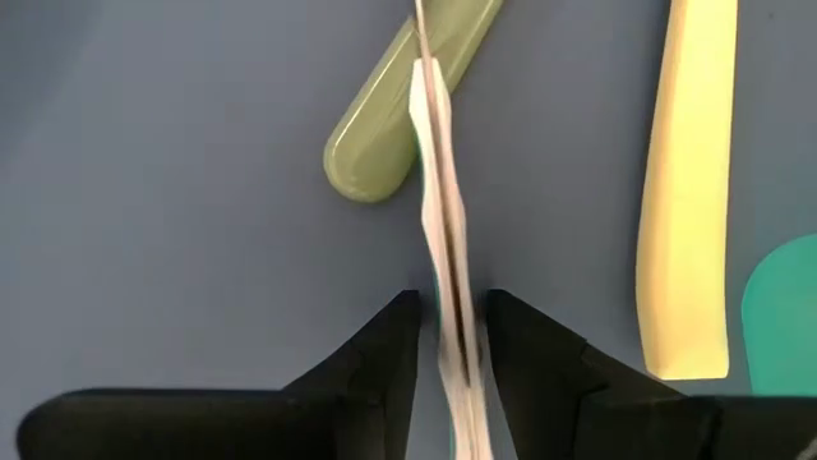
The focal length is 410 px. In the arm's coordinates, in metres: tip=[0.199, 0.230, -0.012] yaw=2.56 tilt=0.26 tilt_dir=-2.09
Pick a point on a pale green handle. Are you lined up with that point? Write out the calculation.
Pale green handle: at (370, 152)
Spot straight below the gripper: (450, 306)
Gap right in the image: about -0.020 m
Gap up in the image: about 0.040 m
Image right, in the arm's axes = (cos(yaw), sin(yaw)) = (cos(2.56), sin(2.56)) = (-0.836, 0.549)
Image up, in the arm's axes = (-sin(yaw), cos(yaw)) = (-0.549, -0.836)
Move = gap right * image right + gap up * image up = -0.020 * (-0.836, 0.549) + 0.040 * (-0.549, -0.836) = (-0.005, -0.044) m
Target = tip + move = (0.199, 0.230) + (-0.005, -0.044) = (0.194, 0.186) m
Distance to move = sqrt((-0.005)^2 + (-0.044)^2) = 0.044 m
Lined up (within 0.02 m)? 0.044 >= 0.02, so no
